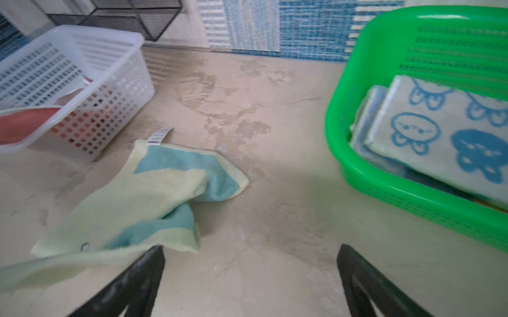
Teleop here — fingers closer to the green basket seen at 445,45 or the towel seen at 135,215?
The towel
